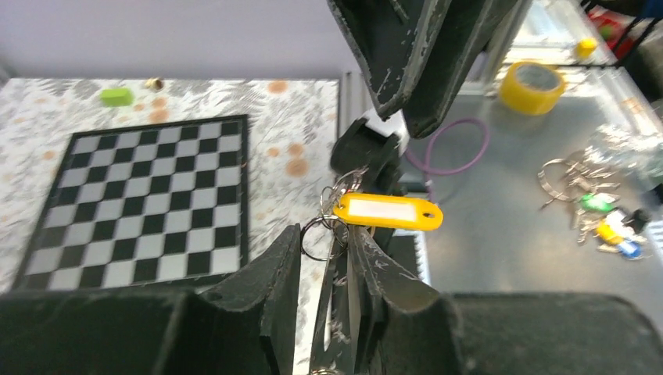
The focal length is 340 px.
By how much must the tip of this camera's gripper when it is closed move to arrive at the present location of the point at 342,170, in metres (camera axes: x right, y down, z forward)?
(0.014, -0.044, 0.267)

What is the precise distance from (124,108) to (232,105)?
0.707 feet

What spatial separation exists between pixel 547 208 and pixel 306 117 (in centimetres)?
43.9

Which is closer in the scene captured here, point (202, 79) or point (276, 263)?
point (276, 263)

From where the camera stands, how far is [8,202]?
0.541 meters

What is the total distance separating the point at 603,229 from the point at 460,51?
51.6 centimetres

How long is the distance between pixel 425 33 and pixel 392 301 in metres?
0.094

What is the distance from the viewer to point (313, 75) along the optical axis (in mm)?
721

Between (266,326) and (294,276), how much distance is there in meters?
0.043

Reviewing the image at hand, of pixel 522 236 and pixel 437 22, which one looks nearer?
pixel 437 22

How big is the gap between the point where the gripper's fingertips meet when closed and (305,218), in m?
0.373

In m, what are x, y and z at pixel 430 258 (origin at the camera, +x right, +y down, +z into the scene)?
(0.139, 0.097, 0.479)

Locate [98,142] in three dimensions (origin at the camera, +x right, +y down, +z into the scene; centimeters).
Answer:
(-41.2, -8.5, 58.4)

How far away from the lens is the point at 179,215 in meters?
0.500

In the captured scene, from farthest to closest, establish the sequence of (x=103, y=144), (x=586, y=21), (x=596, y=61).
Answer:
(x=586, y=21) → (x=596, y=61) → (x=103, y=144)

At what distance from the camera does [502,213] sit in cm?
51.9

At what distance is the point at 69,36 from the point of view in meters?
0.657

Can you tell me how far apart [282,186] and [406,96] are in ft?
1.467

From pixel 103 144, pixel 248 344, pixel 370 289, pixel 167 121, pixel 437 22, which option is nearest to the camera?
pixel 248 344

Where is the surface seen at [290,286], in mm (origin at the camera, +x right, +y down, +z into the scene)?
(-13, 28, 100)

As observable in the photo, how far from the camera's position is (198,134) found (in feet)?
1.944

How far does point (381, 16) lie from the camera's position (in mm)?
137

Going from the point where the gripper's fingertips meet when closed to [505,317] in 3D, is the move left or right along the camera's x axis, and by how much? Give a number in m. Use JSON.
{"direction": "right", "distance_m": 0.019}

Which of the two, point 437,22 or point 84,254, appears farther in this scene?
point 84,254

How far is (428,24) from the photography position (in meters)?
0.117

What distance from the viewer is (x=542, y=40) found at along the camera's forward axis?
770 millimetres

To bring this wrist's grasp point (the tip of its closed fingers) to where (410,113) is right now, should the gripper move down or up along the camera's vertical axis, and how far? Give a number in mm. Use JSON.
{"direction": "up", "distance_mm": 51}
